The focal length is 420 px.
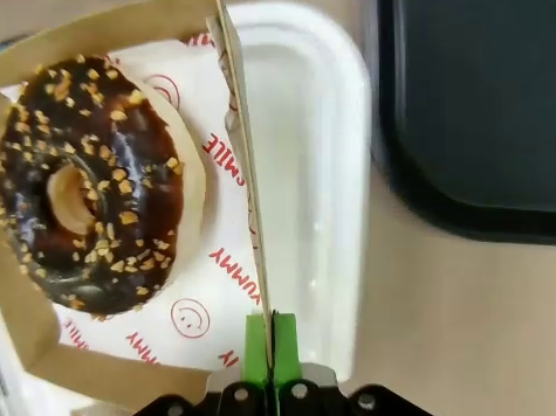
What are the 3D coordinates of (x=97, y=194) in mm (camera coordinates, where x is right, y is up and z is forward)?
(-53, 4, 118)

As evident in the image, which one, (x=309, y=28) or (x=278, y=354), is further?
(x=309, y=28)

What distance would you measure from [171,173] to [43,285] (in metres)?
0.066

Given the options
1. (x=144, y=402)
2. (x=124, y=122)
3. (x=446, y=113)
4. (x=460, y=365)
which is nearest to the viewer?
(x=124, y=122)

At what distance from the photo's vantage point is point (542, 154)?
0.177 m

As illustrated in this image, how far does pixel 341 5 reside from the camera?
19.0 cm

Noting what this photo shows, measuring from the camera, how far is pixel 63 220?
13.3 cm

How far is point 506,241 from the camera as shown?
0.185 m

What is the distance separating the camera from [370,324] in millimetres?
220

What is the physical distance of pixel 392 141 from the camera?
0.194 meters

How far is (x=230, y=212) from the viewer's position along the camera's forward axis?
0.477 ft

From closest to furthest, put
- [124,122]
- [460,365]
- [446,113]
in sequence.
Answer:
[124,122] → [446,113] → [460,365]

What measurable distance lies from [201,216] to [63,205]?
4.9 centimetres

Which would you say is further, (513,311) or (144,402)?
(513,311)

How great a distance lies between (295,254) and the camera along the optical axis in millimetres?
216

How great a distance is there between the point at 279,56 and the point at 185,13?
7.6 centimetres

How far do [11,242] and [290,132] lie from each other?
0.437ft

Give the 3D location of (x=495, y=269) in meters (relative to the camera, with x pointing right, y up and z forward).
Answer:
(0.111, -0.030, 0.196)

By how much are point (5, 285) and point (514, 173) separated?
0.241 m

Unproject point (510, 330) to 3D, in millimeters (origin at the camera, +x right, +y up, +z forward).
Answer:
(127, -64, 199)

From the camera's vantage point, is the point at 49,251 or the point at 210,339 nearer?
the point at 49,251

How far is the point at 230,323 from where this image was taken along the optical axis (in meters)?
0.156

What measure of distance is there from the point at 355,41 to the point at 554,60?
0.329 feet
